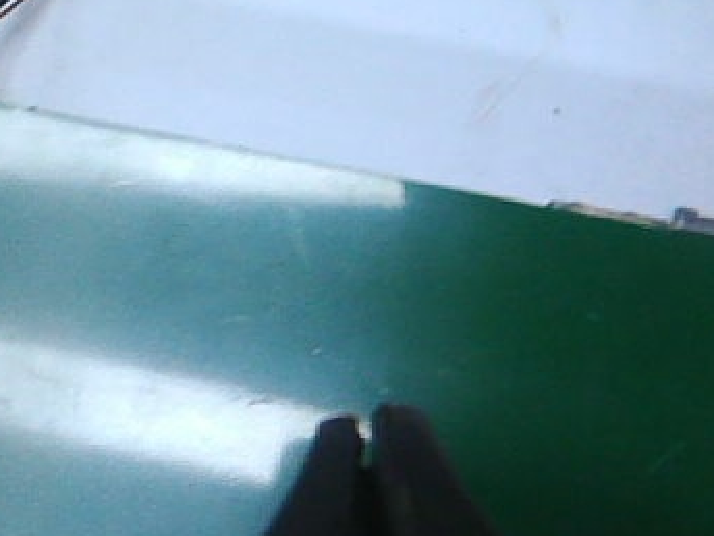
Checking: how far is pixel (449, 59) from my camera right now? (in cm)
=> 35.5 cm
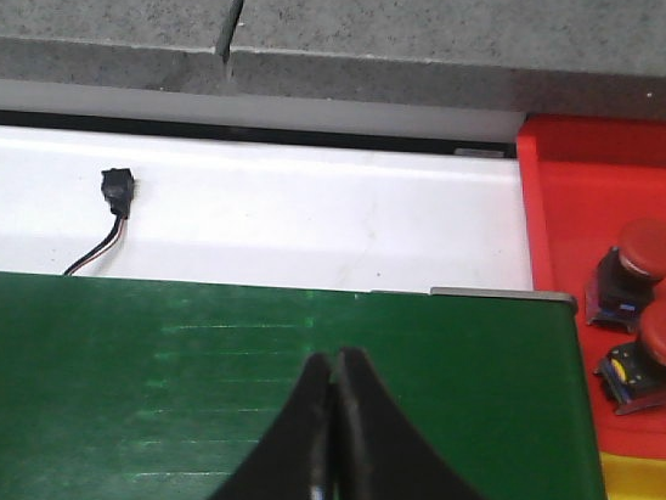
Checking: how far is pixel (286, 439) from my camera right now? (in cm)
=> 8.2 cm
